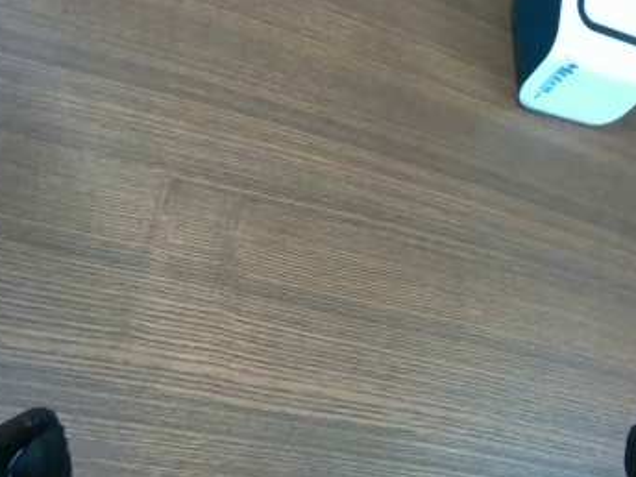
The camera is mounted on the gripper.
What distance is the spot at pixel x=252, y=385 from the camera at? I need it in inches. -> 11.3
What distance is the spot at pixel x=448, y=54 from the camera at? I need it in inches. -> 15.8
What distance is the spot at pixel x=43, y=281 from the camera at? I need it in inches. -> 10.8
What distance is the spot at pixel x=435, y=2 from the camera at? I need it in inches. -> 16.3
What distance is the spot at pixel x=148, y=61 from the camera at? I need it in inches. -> 12.8
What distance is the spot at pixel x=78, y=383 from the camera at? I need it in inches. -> 10.4
